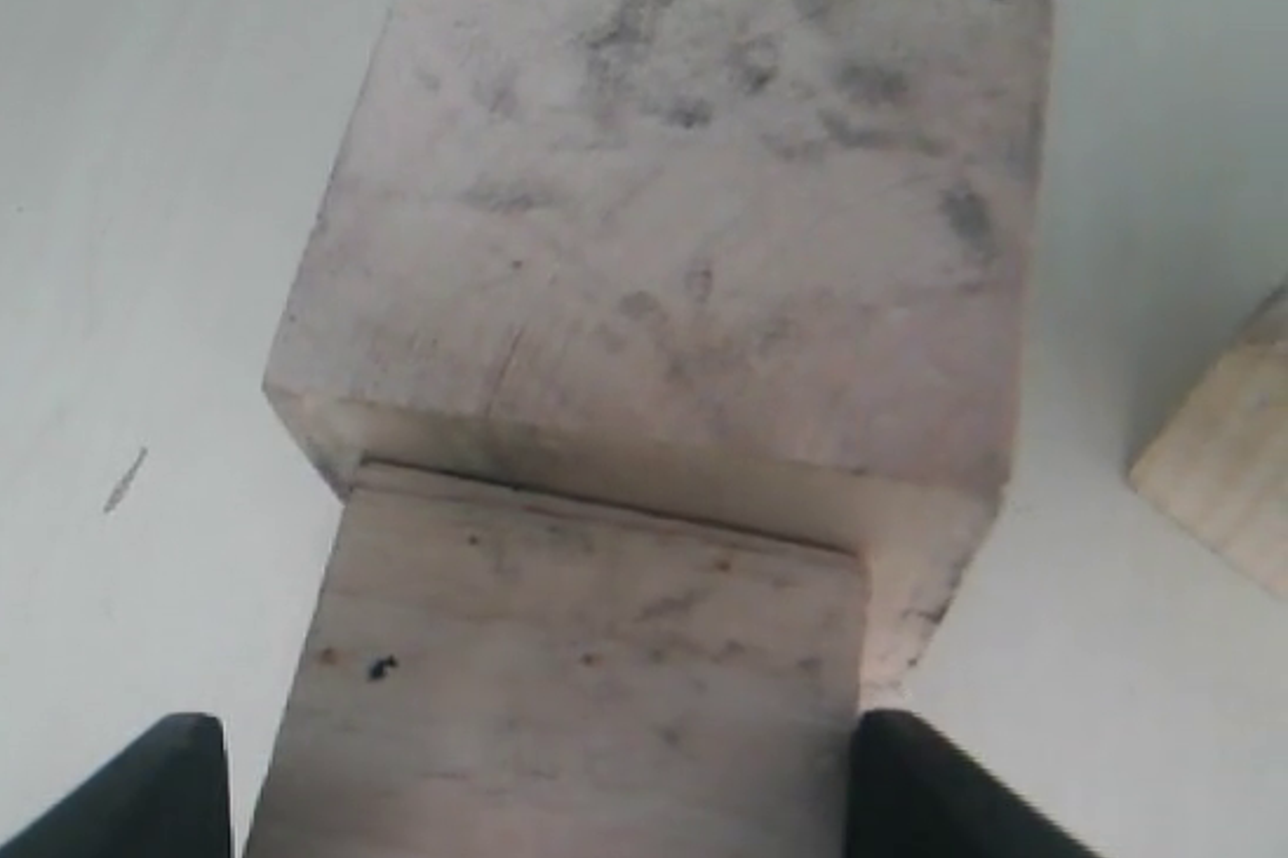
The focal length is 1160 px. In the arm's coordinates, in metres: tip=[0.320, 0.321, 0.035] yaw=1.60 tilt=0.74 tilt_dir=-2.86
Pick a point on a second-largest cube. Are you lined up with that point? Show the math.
Second-largest cube: pixel (560, 830)
Going straight down, the gripper lands at: (547, 804)
Error right in the image ≈ 0.002 m
Error up in the image ≈ -0.003 m
Image right, in the arm's axes = (cos(yaw), sin(yaw)) = (cos(1.60), sin(1.60)) = (-0.029, 1.000)
Image up, in the arm's axes = (-sin(yaw), cos(yaw)) = (-1.000, -0.029)
Move = error right · image right + error up · image up = 0.002 · (-0.029, 1.000) + (-0.003) · (-1.000, -0.029) = (0.003, 0.002) m
Goal = tip + move = (0.320, 0.321) + (0.003, 0.002) = (0.323, 0.323) m
Distance to move = √(0.003² + 0.002²) = 0.004 m
Lined up (within 0.02 m)? 0.004 < 0.02, so yes
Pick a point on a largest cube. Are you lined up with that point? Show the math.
Largest cube: pixel (701, 217)
Going straight down, the gripper lands at: (547, 804)
Error right in the image ≈ 0.019 m
Error up in the image ≈ 0.055 m
Image right, in the arm's axes = (cos(yaw), sin(yaw)) = (cos(1.60), sin(1.60)) = (-0.029, 1.000)
Image up, in the arm's axes = (-sin(yaw), cos(yaw)) = (-1.000, -0.029)
Move = error right · image right + error up · image up = 0.019 · (-0.029, 1.000) + 0.055 · (-1.000, -0.029) = (-0.056, 0.017) m
Goal = tip + move = (0.320, 0.321) + (-0.056, 0.017) = (0.264, 0.338) m
Distance to move = √((-0.056)² + 0.017²) = 0.059 m
Lined up (within 0.02 m)? 0.059 ≥ 0.02, so no
